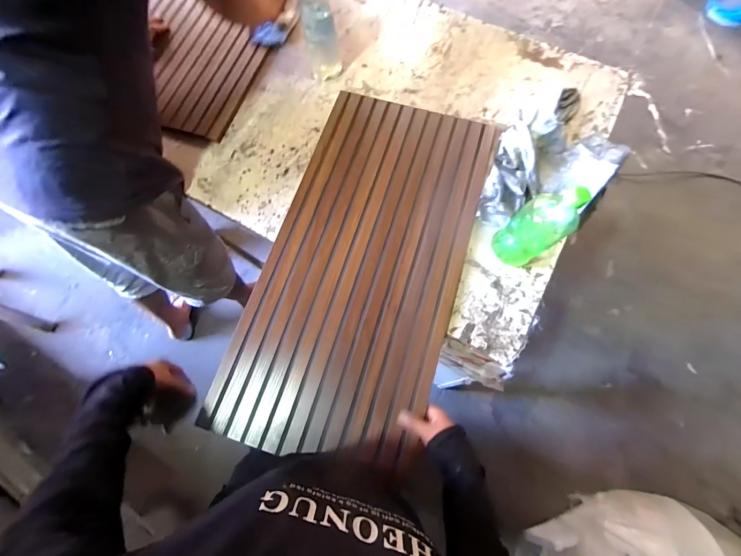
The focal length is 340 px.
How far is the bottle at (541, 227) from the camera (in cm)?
58.2
